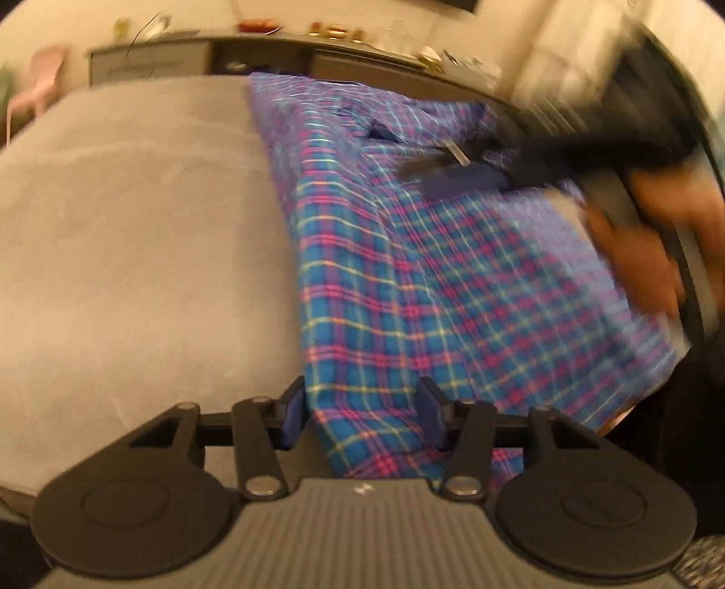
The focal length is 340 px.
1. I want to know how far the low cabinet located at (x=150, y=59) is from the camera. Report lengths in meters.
0.951
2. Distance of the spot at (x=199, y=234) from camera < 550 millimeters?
yes
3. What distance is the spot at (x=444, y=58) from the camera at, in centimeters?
148.1
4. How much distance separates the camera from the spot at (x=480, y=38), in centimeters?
144.1
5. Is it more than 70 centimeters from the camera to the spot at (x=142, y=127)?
no
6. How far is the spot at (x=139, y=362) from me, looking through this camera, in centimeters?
16.2
